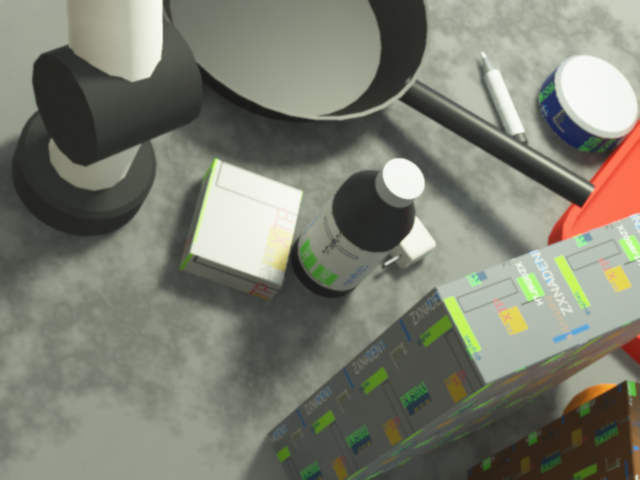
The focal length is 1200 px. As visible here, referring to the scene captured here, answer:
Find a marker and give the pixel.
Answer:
(502, 101)

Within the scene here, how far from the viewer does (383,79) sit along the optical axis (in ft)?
3.254

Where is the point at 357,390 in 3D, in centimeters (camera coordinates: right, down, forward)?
(2.2, 8.9, 71.2)

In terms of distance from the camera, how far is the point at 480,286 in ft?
2.066

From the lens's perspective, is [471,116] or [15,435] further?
[471,116]

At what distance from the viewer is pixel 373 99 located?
0.966 metres

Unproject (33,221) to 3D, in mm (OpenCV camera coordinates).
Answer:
(-200, -13, 835)

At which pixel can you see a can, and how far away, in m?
(588, 104), 1.042 m

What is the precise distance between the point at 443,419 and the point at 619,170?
46.7cm

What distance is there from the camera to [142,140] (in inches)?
29.95

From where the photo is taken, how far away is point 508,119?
1.031 m

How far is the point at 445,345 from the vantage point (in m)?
0.624

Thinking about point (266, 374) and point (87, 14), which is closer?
point (87, 14)

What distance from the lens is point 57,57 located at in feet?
2.370

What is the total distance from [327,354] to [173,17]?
0.297 meters

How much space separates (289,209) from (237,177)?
45 mm

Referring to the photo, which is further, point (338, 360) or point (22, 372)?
point (338, 360)

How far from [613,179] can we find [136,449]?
0.503m

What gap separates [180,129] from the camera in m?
0.914
